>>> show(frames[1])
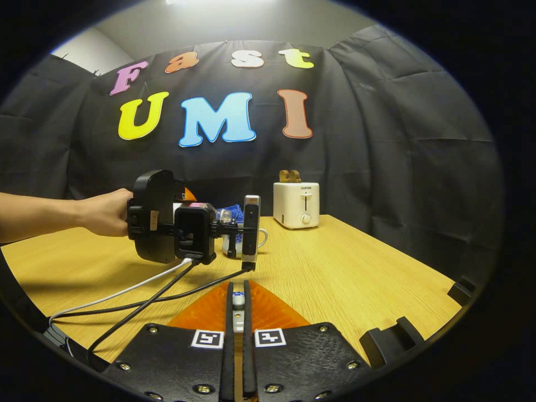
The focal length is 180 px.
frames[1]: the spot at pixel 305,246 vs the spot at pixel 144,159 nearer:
the spot at pixel 305,246
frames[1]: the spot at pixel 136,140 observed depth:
25 in
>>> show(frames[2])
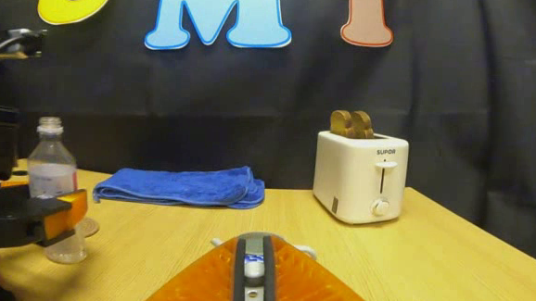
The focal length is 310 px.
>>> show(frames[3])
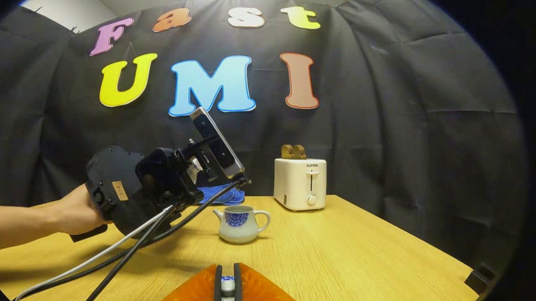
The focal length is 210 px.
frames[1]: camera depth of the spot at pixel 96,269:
8 in
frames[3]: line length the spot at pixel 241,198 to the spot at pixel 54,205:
22 in
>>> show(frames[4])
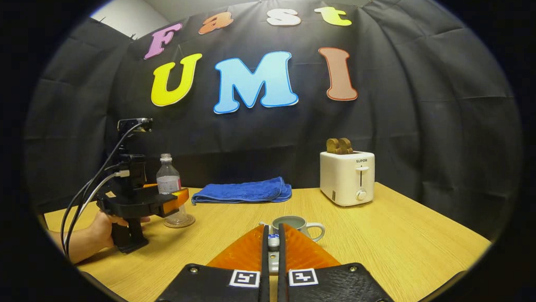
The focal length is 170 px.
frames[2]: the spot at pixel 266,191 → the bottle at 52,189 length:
19 in
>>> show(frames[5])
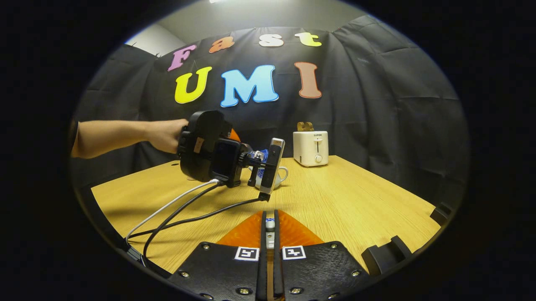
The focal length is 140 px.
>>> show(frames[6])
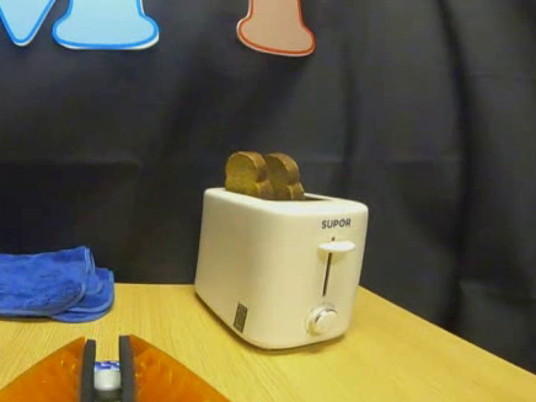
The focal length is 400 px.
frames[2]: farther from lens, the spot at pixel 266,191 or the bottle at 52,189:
the spot at pixel 266,191
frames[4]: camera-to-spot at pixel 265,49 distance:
24 in
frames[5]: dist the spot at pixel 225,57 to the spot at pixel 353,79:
34 in
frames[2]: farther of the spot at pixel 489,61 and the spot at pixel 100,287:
the spot at pixel 489,61
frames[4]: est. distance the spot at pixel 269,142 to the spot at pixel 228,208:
12 in
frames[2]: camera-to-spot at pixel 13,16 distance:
21 in
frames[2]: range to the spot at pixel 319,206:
23 in
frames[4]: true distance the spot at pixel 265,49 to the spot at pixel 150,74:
25 in
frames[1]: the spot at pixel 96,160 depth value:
23 in
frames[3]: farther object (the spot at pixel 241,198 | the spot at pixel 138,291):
the spot at pixel 241,198
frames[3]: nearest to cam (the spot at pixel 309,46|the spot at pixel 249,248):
the spot at pixel 249,248
